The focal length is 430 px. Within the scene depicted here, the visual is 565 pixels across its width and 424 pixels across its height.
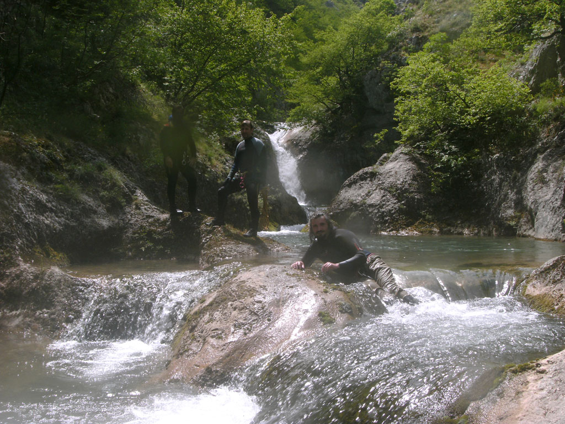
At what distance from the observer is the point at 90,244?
7.85 m

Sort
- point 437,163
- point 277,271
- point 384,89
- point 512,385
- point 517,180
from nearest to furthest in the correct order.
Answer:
1. point 512,385
2. point 277,271
3. point 517,180
4. point 437,163
5. point 384,89

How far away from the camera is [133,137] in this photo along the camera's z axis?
1043 cm

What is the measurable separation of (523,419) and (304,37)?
36702 millimetres

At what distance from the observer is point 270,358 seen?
402cm

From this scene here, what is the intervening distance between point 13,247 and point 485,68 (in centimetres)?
1824

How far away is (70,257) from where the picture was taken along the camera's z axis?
7.48 metres

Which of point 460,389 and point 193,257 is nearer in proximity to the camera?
point 460,389

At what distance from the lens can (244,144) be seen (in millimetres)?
7711

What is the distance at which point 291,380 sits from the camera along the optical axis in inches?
138

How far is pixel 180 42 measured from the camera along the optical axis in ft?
39.1

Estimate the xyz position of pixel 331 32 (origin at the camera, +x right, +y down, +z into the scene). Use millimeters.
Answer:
(3281, -11898, 28859)

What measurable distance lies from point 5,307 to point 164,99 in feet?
27.4

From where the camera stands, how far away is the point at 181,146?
8078 millimetres

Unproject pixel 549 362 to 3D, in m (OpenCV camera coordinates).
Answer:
(1.51, 0.85, 2.46)

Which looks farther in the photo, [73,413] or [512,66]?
[512,66]

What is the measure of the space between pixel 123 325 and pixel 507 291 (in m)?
5.27

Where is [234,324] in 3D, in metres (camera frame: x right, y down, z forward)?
(-0.50, 1.18, 4.55)

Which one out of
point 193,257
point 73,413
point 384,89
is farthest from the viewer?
point 384,89

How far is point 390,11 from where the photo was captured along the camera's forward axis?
109 feet

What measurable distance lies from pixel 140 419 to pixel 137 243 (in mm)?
5271

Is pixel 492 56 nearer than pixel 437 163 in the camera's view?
No

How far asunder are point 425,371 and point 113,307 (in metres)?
4.31
